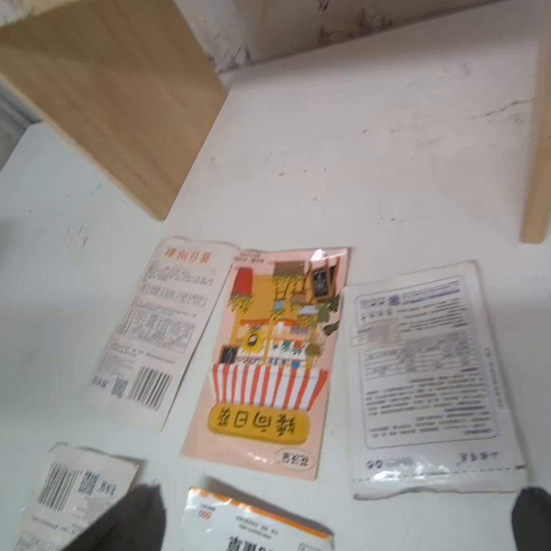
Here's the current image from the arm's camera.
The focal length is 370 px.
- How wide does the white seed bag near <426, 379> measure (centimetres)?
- 10.6 cm.
